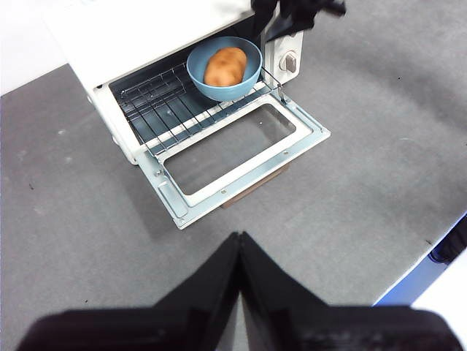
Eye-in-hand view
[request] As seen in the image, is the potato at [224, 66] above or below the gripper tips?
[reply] In the image, the potato at [224, 66] is above the gripper tips.
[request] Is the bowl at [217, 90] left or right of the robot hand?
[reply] Left, as far as I can tell.
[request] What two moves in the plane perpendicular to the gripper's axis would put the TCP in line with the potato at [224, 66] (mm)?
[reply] You'd move 24 mm to the left and 50 mm up.
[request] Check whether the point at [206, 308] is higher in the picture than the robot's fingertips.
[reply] No.
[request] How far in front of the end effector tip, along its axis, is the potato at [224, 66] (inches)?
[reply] 17 in or so.
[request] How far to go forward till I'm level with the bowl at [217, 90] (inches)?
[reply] Still 16 in.
